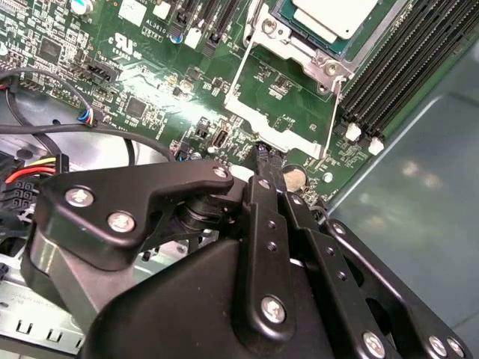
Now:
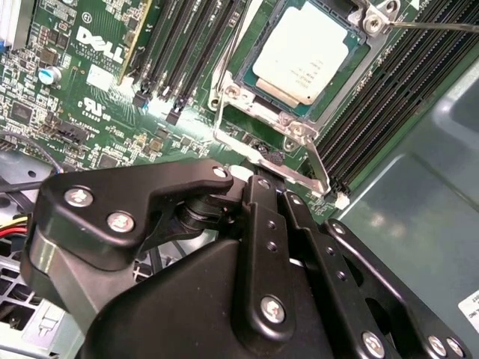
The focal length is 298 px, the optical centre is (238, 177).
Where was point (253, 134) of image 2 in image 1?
[286, 76]
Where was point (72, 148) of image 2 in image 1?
[101, 90]
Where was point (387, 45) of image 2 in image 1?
out of view
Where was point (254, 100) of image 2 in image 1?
[291, 35]
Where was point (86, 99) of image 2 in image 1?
[117, 35]
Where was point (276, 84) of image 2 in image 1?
[314, 15]
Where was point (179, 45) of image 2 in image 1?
out of view
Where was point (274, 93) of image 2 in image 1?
[311, 27]
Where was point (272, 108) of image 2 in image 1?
[308, 44]
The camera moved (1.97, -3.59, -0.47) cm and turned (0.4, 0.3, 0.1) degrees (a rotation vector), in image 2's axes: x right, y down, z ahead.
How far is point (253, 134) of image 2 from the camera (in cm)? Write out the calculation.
In image 1: (286, 76)
Lens distortion: small
With the camera's turn undone = (286, 76) rotated by (-0.4, -0.3, -0.1) degrees = (284, 78)
Disparity in y = 78 - 134 = -56 px
Pixels from centre = 78 - 177 = -99 px
Depth = (focal length * move down - pixels from centre * move ahead) / disparity = (298 * (-3.59) - (-99) * (-0.47)) / (-56) = (-1069.82 - 46.53) / (-56) = -1116.35 / (-56) = 19.9 cm
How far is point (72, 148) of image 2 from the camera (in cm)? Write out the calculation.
In image 1: (101, 90)
Lens distortion: small
With the camera's turn undone = (101, 90) rotated by (-0.4, -0.3, -0.1) degrees = (99, 92)
Disparity in y = 92 - 148 = -56 px
Pixels from centre = 92 - 177 = -85 px
Depth = (focal length * move down - pixels from centre * move ahead) / disparity = (298 * (-3.59) - (-85) * (-0.47)) / (-56) = (-1069.82 - 39.95) / (-56) = -1109.77 / (-56) = 19.8 cm
